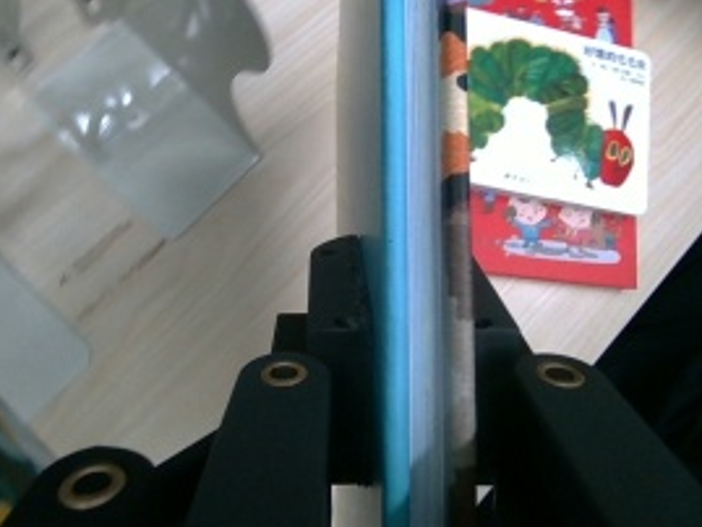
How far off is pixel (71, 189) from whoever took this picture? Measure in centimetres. 35.4 cm
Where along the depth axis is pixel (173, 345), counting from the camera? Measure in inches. 13.9 in
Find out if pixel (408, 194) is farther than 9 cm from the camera no
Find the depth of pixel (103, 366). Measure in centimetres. 34.3 cm
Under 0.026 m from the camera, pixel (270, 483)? no
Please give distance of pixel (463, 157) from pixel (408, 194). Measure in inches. 0.3 in
